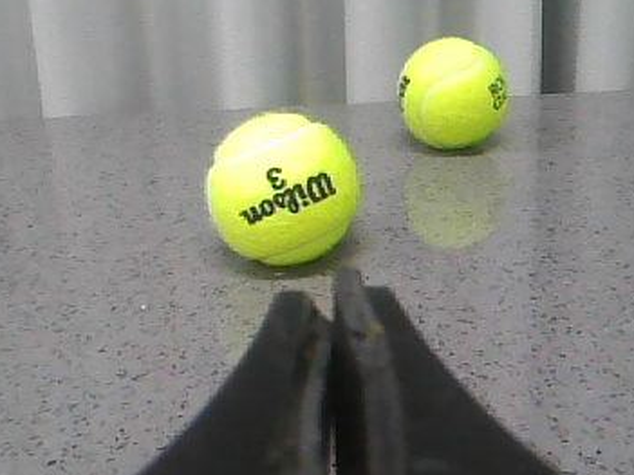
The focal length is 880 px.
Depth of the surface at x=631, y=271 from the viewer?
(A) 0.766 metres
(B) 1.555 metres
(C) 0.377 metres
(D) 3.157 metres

C

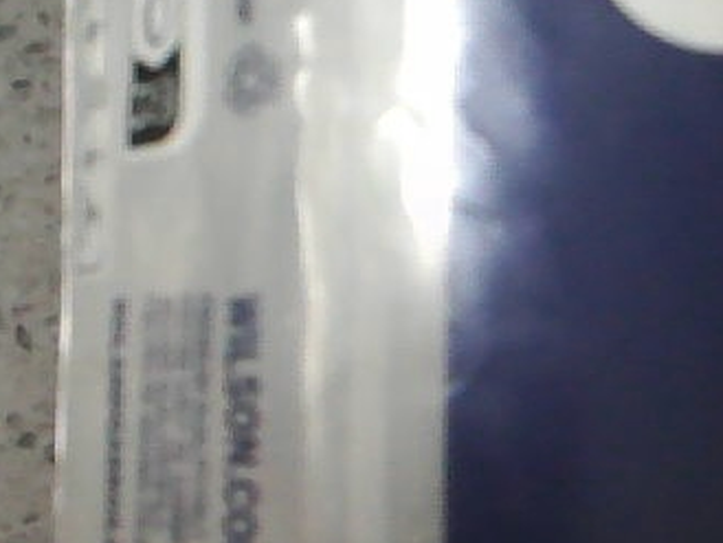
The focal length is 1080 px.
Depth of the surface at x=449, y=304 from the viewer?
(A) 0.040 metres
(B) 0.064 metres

B

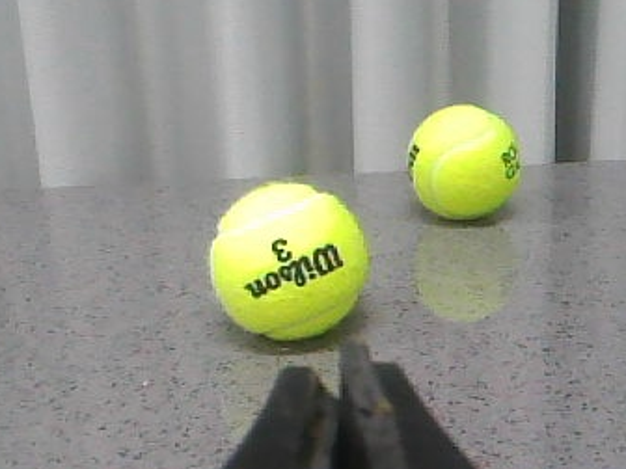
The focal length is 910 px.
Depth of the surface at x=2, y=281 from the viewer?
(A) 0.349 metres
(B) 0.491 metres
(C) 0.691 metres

B

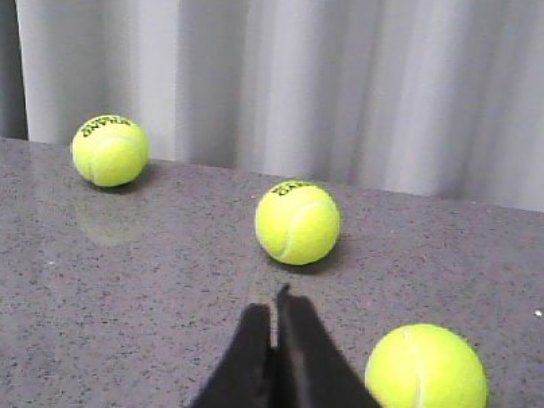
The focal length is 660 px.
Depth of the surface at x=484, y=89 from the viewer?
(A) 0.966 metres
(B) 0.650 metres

B

